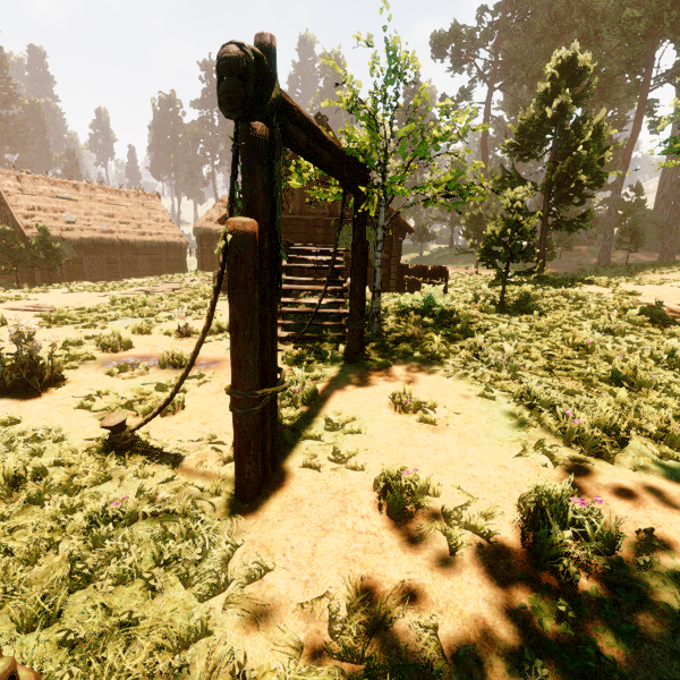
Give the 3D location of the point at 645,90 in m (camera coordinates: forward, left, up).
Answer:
(27.91, -23.17, 18.97)

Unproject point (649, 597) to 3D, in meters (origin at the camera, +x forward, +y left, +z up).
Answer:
(2.35, -2.00, -1.66)

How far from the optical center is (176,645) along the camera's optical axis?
2.10 metres

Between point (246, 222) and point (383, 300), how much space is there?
27.2ft

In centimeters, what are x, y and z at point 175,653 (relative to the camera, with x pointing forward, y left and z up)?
(206, 95, -180)

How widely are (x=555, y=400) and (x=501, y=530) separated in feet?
8.41

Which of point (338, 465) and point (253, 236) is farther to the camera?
point (338, 465)

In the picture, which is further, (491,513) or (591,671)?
(491,513)

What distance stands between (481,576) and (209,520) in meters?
2.09

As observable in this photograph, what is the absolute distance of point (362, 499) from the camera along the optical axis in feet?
10.8

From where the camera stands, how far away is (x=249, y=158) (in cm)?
282

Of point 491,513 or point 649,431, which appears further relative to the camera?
point 649,431

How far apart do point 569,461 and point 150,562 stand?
12.7 ft

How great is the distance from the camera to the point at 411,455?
12.6 ft

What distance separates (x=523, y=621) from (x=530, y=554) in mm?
548

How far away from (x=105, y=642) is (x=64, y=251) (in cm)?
3160

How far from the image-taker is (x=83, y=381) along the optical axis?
5.82 meters

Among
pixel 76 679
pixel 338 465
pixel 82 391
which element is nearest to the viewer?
pixel 76 679

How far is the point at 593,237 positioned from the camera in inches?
2018

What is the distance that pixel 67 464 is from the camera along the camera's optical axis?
3.65m

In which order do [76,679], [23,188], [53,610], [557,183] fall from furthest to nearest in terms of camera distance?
[23,188] → [557,183] → [53,610] → [76,679]

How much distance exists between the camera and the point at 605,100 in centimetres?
3151

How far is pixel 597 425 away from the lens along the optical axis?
12.8 feet
